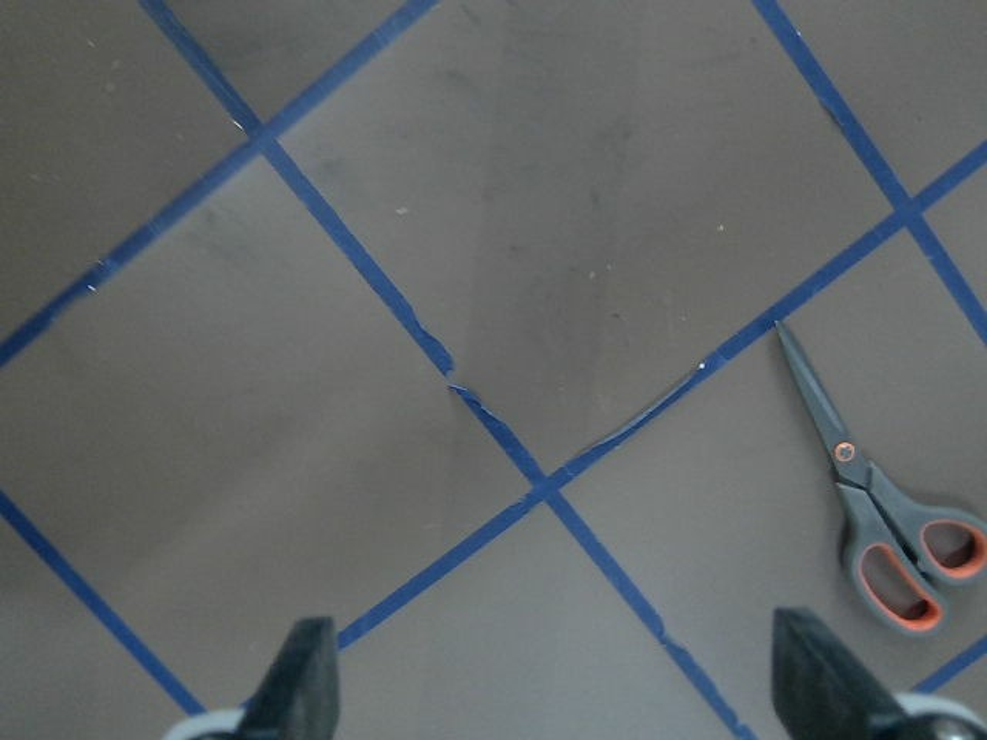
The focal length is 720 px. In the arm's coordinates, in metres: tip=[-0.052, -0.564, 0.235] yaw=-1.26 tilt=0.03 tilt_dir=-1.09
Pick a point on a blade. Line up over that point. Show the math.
Blade: at (848, 461)
Where the gripper would land: (509, 431)
Gap right in the picture ≈ 0.185 m
Gap up in the picture ≈ -0.020 m
Picture right, in the arm's axes = (cos(yaw), sin(yaw)) = (cos(-1.26), sin(-1.26)) = (0.306, -0.952)
Picture up, in the arm's axes = (-sin(yaw), cos(yaw)) = (0.952, 0.306)
Move = gap right × picture right + gap up × picture up = 0.185 × (0.306, -0.952) + (-0.020) × (0.952, 0.306) = (0.038, -0.182) m
New position = tip + move = (-0.052, -0.564) + (0.038, -0.182) = (-0.014, -0.746) m
Length of the move = √(0.038² + (-0.182)²) = 0.186 m
Lined up before moving (within 0.02 m)? 0.186 ≥ 0.02, so no
